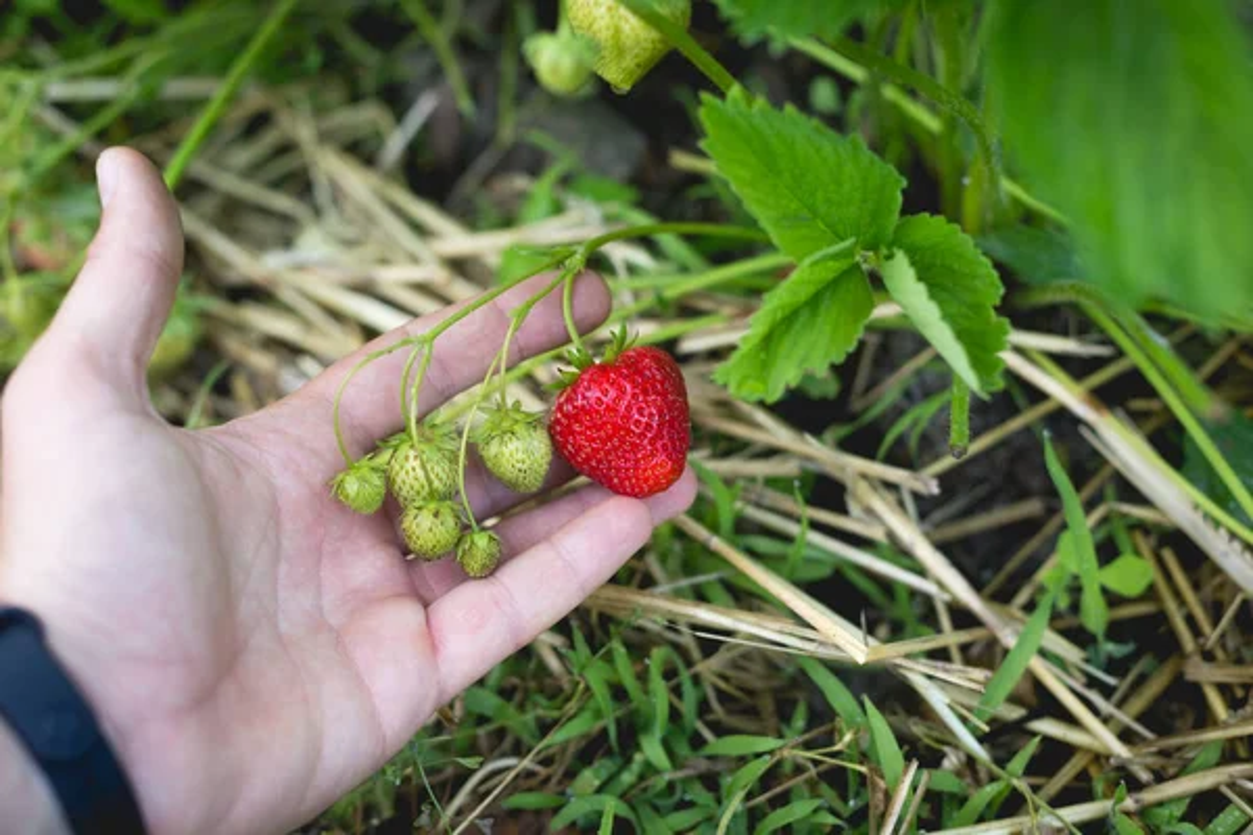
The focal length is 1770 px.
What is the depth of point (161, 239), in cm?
40.6
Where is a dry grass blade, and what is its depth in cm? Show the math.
Pixel: (982, 610)
Endpoints: (857, 481), (1149, 779)
Apparent size = sqrt((1149 - 857)^2 + (779 - 481)^2) = 417 px
Physical size ≈ 11.3 cm
Distance = focal length * physical size / apparent size = 1770 * 11.3 / 417 = 48.0 cm
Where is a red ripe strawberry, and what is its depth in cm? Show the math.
Pixel: (625, 420)
Endpoints: (619, 339), (631, 495)
Apparent size = sqrt((631 - 619)^2 + (495 - 339)^2) = 156 px
Physical size ≈ 3.7 cm
Distance = focal length * physical size / apparent size = 1770 * 3.7 / 156 = 42.0 cm
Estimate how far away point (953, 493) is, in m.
0.50
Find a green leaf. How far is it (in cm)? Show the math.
Pixel: (800, 176)
Endpoints: (700, 111), (890, 232)
Apparent size = sqrt((890 - 700)^2 + (232 - 111)^2) = 225 px
Physical size ≈ 5.1 cm
Distance = focal length * physical size / apparent size = 1770 * 5.1 / 225 = 40.1 cm
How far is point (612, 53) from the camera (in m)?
0.42
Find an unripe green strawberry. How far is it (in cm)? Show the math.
Pixel: (516, 447)
Endpoints: (498, 410), (535, 489)
Apparent size = sqrt((535 - 498)^2 + (489 - 410)^2) = 87 px
Physical size ≈ 2.1 cm
Distance = focal length * physical size / apparent size = 1770 * 2.1 / 87 = 42.7 cm
